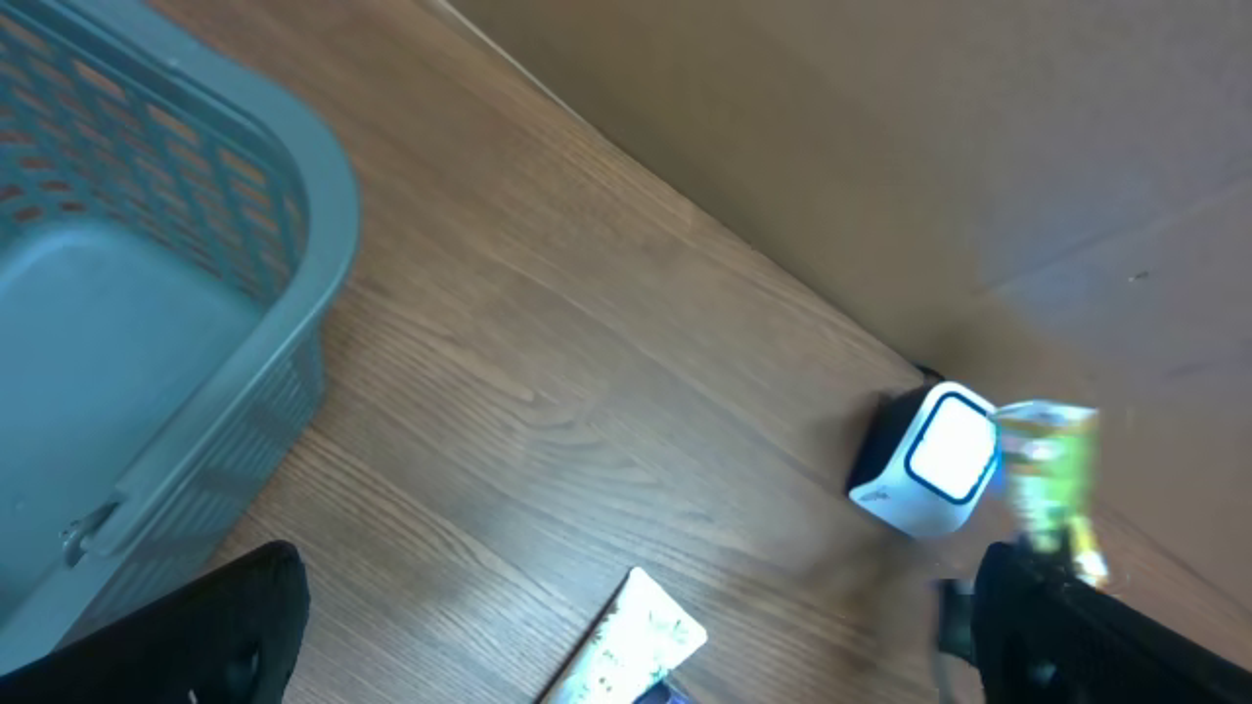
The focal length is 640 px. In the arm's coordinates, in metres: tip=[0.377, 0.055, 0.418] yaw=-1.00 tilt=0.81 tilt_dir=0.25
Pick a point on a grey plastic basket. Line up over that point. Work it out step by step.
Grey plastic basket: at (180, 186)
Spot straight below the gripper: (450, 557)
Gap right in the picture ~ -0.170 m
Gap up in the picture ~ 0.194 m
Picture right, in the arm's axes = (cos(yaw), sin(yaw)) = (cos(-1.00), sin(-1.00)) = (0.540, -0.841)
Picture up, in the arm's axes = (-sin(yaw), cos(yaw)) = (0.841, 0.540)
Move = gap right * picture right + gap up * picture up = -0.170 * (0.540, -0.841) + 0.194 * (0.841, 0.540) = (0.071, 0.248) m
Target = tip + move = (0.377, 0.055) + (0.071, 0.248) = (0.448, 0.303) m
Length of the move = sqrt(0.071**2 + 0.248**2) = 0.258 m
Lined up to begin with (within 0.02 m)? 0.258 >= 0.02, so no
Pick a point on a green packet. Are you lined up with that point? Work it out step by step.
Green packet: at (1045, 427)
Spot straight below the gripper: (450, 557)
Gap right in the picture ~ 0.341 m
Gap up in the picture ~ 0.081 m
Picture right, in the arm's axes = (cos(yaw), sin(yaw)) = (cos(-1.00), sin(-1.00)) = (0.540, -0.841)
Picture up, in the arm's axes = (-sin(yaw), cos(yaw)) = (0.841, 0.540)
Move = gap right * picture right + gap up * picture up = 0.341 * (0.540, -0.841) + 0.081 * (0.841, 0.540) = (0.252, -0.243) m
Target = tip + move = (0.377, 0.055) + (0.252, -0.243) = (0.629, -0.188) m
Length of the move = sqrt(0.252**2 + (-0.243)**2) = 0.350 m
Lined up (within 0.02 m)? 0.350 >= 0.02, so no
